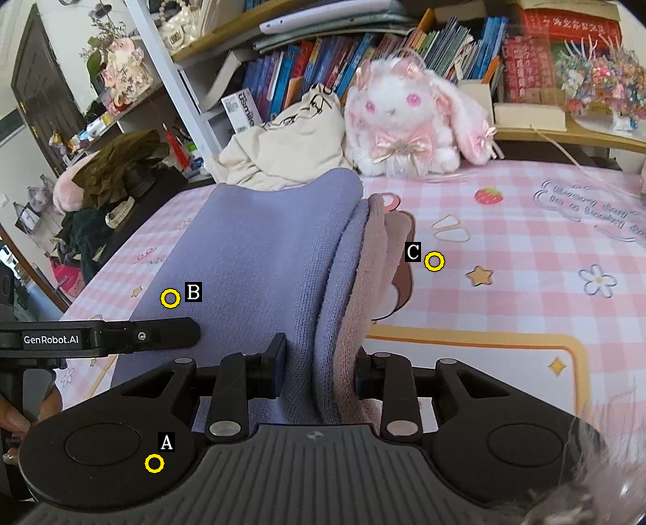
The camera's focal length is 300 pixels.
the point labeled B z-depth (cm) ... 17
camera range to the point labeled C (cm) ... 28
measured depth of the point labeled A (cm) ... 4
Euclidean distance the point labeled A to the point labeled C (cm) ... 29
